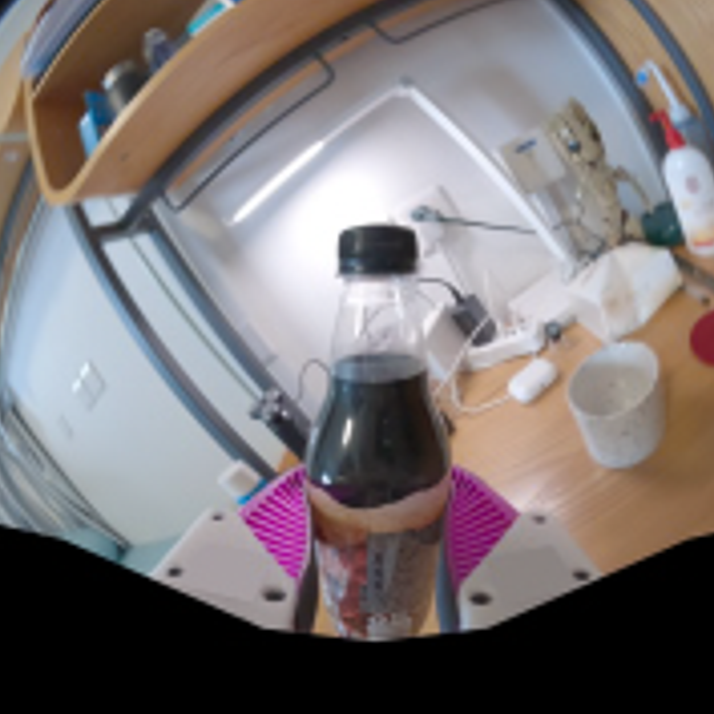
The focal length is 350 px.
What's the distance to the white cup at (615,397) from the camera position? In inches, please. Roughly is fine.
Estimated at 10 inches.
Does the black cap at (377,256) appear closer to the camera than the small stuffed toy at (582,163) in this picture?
Yes
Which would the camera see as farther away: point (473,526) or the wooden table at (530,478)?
the wooden table at (530,478)
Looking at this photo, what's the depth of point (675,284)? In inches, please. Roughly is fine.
I'd say 11 inches.
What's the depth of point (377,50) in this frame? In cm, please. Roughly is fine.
40 centimeters.
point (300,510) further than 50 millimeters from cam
Yes
